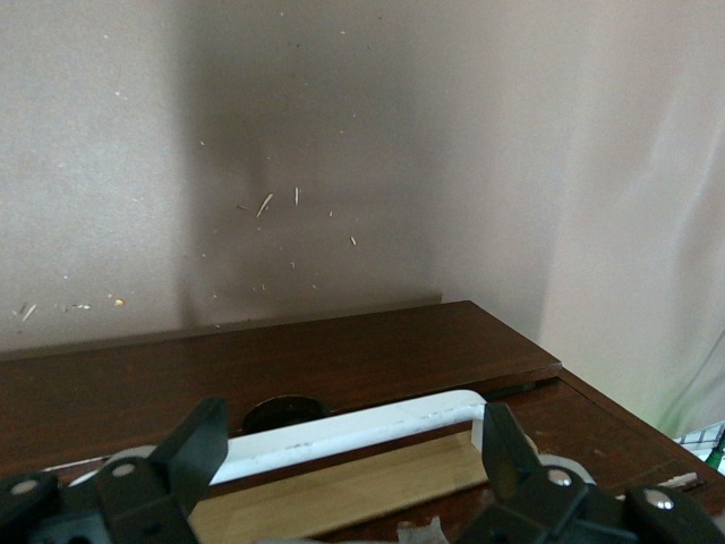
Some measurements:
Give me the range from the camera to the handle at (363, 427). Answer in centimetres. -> 17 cm, roughly.
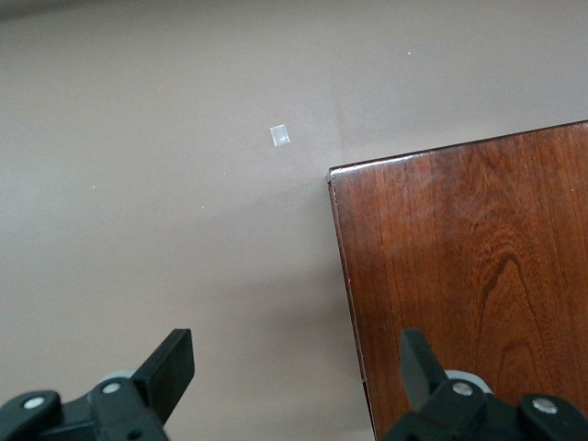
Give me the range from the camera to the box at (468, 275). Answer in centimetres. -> 35 cm, roughly.
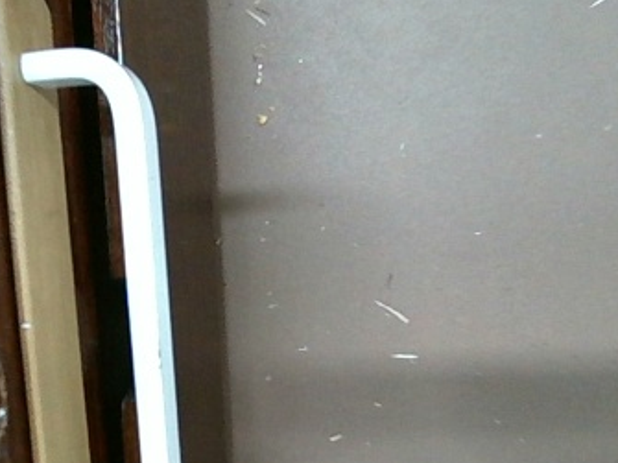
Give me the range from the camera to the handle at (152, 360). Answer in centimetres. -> 18 cm, roughly.
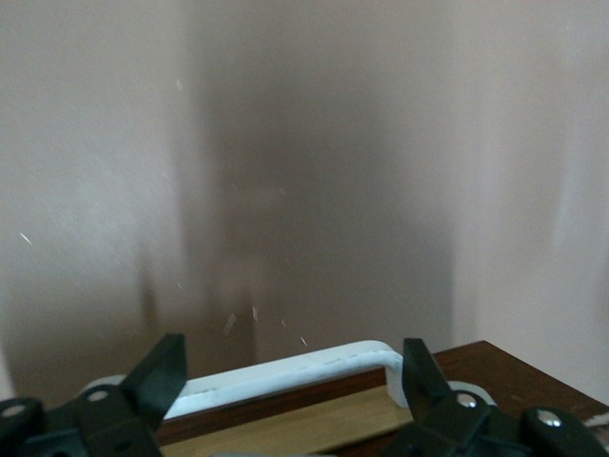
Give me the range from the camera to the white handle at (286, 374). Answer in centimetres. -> 15 cm, roughly.
